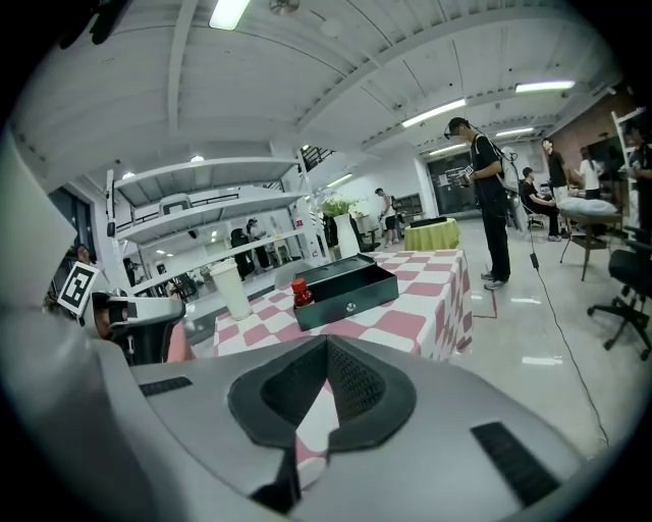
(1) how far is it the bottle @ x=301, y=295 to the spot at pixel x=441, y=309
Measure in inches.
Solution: 12 inches.
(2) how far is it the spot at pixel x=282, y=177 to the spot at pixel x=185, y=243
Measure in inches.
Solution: 214 inches.
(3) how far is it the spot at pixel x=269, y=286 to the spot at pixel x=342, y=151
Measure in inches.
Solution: 136 inches.
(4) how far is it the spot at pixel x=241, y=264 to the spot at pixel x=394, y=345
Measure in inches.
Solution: 119 inches.
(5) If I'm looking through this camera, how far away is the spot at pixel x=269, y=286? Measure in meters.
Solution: 1.42 meters.
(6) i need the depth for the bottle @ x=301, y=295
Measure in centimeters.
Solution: 33 centimeters.
